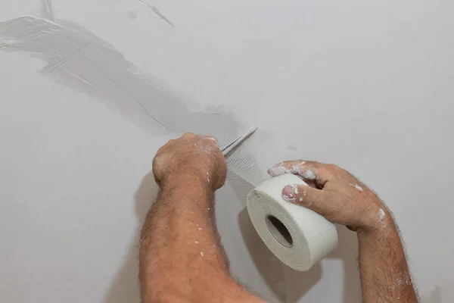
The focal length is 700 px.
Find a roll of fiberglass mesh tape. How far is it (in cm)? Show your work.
Pixel: (290, 225)
Edge pixels: (256, 188), (321, 259)
Apparent size = √((321 - 256)² + (259 - 188)²) = 96 px
Physical size ≈ 10.5 cm
Depth = focal length × physical size / apparent size = 700 × 10.5 / 96 = 76.6 cm
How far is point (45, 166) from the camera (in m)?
0.802
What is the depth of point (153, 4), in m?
0.770
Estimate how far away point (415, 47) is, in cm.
77.3
